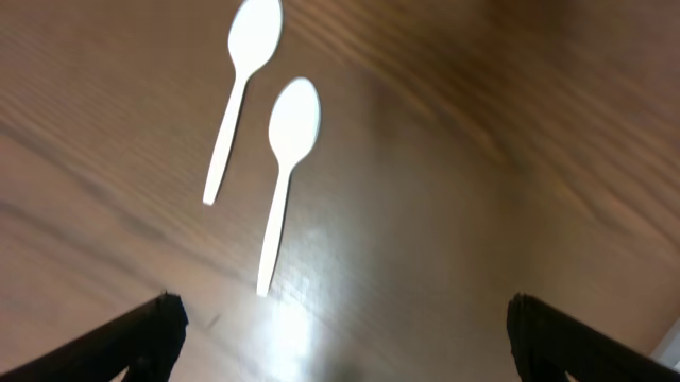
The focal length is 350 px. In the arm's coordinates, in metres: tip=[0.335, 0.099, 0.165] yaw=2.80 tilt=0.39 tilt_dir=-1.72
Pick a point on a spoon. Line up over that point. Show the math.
Spoon: at (295, 113)
Spot straight below the gripper: (358, 219)
Offset right in the image ≈ -0.048 m
Offset up in the image ≈ 0.082 m
Image right, in the arm's axes = (cos(yaw), sin(yaw)) = (cos(2.80), sin(2.80)) = (-0.942, 0.335)
Image up, in the arm's axes = (-sin(yaw), cos(yaw)) = (-0.335, -0.942)
Move = offset right × image right + offset up × image up = -0.048 × (-0.942, 0.335) + 0.082 × (-0.335, -0.942) = (0.018, -0.093) m
Goal = tip + move = (0.335, 0.099) + (0.018, -0.093) = (0.353, 0.006) m
Length of the move = √(0.018² + (-0.093)²) = 0.095 m
Lined up before the move (within 0.02 m)? 0.095 ≥ 0.02, so no
